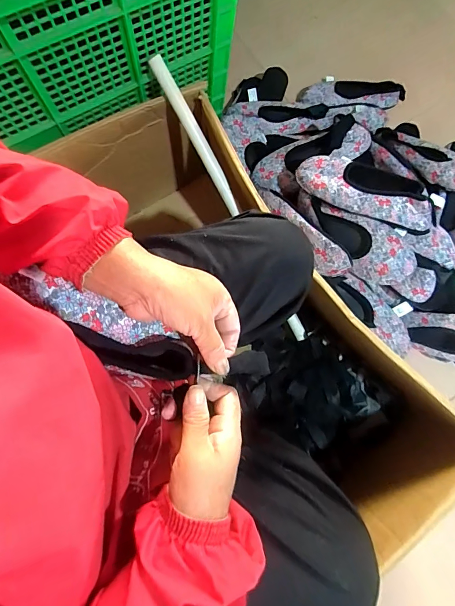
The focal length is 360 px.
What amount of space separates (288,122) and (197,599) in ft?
2.79

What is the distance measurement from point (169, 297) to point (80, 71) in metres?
0.44

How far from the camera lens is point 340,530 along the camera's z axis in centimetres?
47.1

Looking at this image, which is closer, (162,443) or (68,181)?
(68,181)

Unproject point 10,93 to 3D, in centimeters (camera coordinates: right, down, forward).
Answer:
(-31.9, -30.8, 47.3)

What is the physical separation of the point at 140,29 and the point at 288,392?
0.68 metres

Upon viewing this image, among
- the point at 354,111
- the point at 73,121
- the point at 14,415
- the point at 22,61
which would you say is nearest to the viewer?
the point at 14,415

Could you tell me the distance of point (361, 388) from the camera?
73.6 cm

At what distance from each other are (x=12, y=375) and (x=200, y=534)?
0.623 ft

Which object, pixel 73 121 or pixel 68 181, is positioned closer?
pixel 68 181

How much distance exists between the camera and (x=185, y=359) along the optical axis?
338 mm

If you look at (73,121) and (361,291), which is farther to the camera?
(361,291)

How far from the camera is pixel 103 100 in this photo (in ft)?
1.89

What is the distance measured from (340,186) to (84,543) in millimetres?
638

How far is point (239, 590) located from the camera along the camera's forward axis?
28.9cm

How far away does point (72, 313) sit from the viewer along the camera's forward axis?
333mm

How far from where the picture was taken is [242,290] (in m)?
0.41

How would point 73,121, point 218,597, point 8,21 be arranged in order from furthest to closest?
point 73,121
point 8,21
point 218,597

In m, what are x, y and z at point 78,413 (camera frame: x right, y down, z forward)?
(-0.102, 0.073, 0.254)

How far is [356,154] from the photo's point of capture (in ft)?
2.45

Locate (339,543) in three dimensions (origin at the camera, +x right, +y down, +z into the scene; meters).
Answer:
(0.124, 0.264, 0.459)

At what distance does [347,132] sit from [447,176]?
0.23 meters

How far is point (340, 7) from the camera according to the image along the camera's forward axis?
3.413ft
